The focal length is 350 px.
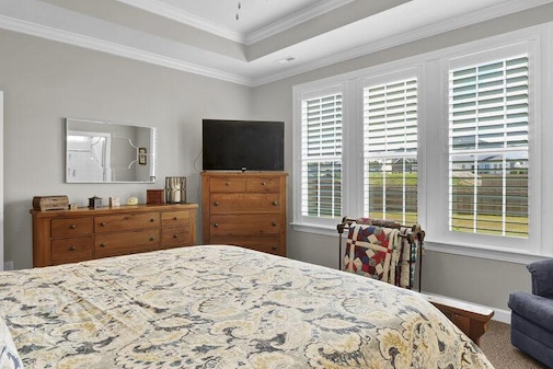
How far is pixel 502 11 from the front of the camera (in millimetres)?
3108

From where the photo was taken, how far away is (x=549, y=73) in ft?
9.47

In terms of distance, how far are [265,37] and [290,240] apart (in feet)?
8.69

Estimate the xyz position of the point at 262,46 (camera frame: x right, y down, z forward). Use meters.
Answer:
(-0.18, -1.68, 4.28)

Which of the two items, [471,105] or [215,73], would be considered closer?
[471,105]

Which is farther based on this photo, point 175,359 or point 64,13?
point 64,13

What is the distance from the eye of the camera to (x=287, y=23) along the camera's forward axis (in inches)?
154

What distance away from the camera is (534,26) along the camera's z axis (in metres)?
2.96

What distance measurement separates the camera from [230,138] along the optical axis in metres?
4.40

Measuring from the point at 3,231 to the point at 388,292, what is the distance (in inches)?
138

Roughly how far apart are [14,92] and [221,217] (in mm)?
2419

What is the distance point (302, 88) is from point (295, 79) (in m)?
0.20

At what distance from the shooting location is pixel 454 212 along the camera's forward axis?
3430 mm

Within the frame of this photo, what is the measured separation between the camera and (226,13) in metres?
3.75

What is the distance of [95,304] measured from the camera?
1286mm

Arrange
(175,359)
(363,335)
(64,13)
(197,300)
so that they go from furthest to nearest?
(64,13) → (197,300) → (363,335) → (175,359)

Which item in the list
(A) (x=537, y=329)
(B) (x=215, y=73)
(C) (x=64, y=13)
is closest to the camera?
(A) (x=537, y=329)

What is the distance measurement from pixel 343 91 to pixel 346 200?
1326mm

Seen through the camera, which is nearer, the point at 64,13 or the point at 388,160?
the point at 64,13

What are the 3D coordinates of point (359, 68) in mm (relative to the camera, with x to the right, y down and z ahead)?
(964, -1350, 4111)

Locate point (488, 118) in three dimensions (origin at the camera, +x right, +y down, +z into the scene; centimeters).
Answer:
(191, -59, 321)

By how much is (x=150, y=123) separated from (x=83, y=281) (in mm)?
3018

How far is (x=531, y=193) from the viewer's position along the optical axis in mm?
2998
